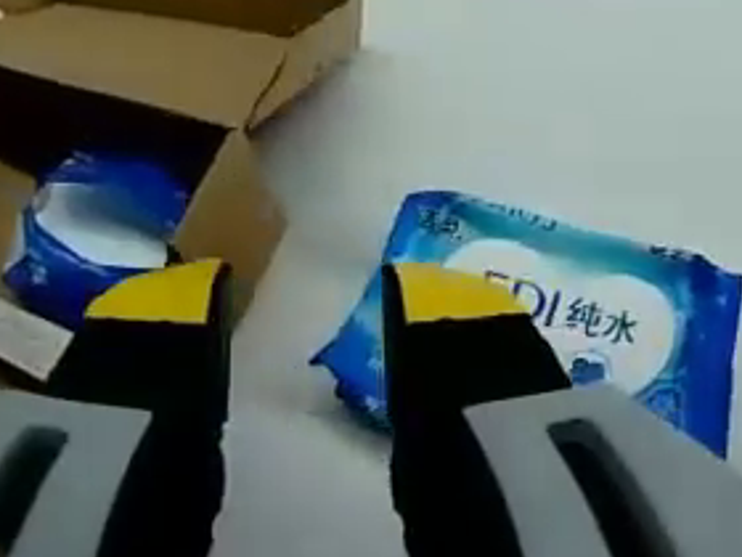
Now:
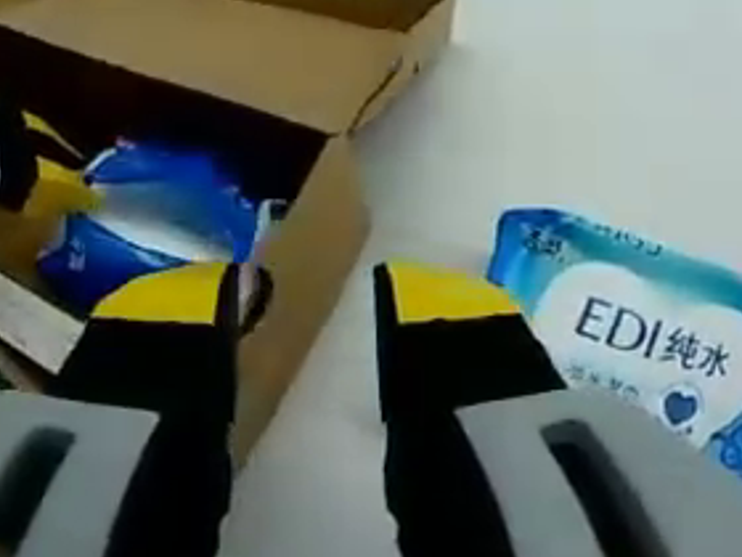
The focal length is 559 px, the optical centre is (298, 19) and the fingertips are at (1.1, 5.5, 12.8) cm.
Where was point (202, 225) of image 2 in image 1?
[145, 223]
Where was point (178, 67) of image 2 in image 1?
[106, 79]
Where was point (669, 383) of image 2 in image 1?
[572, 350]
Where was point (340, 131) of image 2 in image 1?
[238, 126]
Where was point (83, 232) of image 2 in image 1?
[37, 241]
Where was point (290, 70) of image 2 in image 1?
[201, 76]
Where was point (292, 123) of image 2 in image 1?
[201, 121]
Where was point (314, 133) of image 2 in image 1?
[217, 130]
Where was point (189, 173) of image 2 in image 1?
[132, 177]
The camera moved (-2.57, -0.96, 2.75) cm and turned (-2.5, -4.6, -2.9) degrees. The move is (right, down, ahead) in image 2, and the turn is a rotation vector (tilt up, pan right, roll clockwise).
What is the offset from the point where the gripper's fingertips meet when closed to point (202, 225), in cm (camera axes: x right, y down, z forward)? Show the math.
Match in image 1: (145, 223)
Lens distortion: too large to triangulate
Estimated depth ≈ 24.9 cm
Right of the camera ≈ -4.5 cm
Down from the camera ≈ 9.7 cm
Offset = (right, down, depth) − fingertips = (-4.5, 9.7, 24.9) − (1.1, 5.5, 12.8) = (-5.6, 4.2, 12.1) cm
Between the fingers? no
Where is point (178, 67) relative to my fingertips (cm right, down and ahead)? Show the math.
Match in image 1: (106, 79)
Lens distortion: too large to triangulate
Estimated depth ≈ 28.3 cm
Right of the camera = (x − centre x) × depth / focal length = (178 − 298) × 28.3 / 559 = -6.1 cm
Down from the camera = (y − centre y) × depth / focal length = (67 − 19) × 28.3 / 559 = 2.4 cm
Offset = (right, down, depth) − fingertips = (-6.1, 2.4, 28.3) − (1.1, 5.5, 12.8) = (-7.2, -3.1, 15.5) cm
Between the fingers? no
